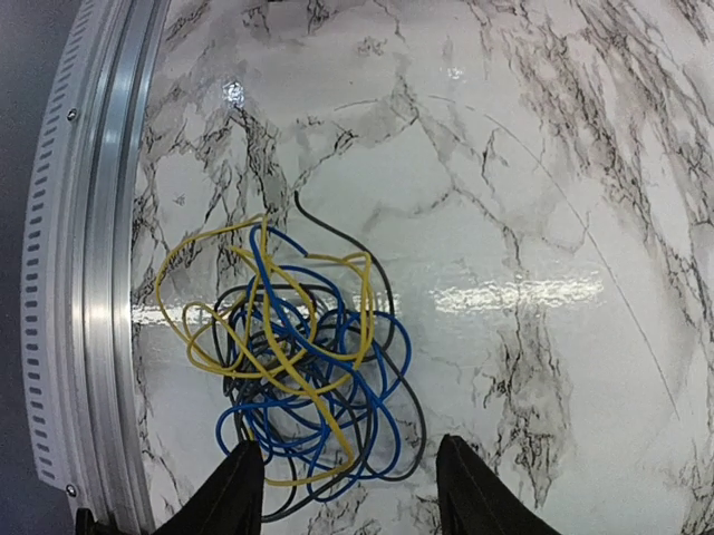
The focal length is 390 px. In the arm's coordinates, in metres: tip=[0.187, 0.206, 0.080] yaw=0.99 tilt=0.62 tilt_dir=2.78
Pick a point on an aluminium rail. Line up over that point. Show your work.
Aluminium rail: at (99, 279)
Going straight down, the gripper lands at: (374, 407)
Offset right in the picture ≈ -0.167 m
Offset up in the picture ≈ 0.061 m
Picture right, in the arm's axes = (cos(yaw), sin(yaw)) = (cos(0.99), sin(0.99)) = (0.549, 0.836)
Picture up, in the arm's axes = (-sin(yaw), cos(yaw)) = (-0.836, 0.549)
Move = offset right × picture right + offset up × picture up = -0.167 × (0.549, 0.836) + 0.061 × (-0.836, 0.549) = (-0.143, -0.106) m
New position = tip + move = (0.187, 0.206) + (-0.143, -0.106) = (0.044, 0.100) m
Distance to move = √((-0.143)² + (-0.106)²) = 0.178 m
Lined up to begin with (within 0.02 m)? 0.178 ≥ 0.02, so no
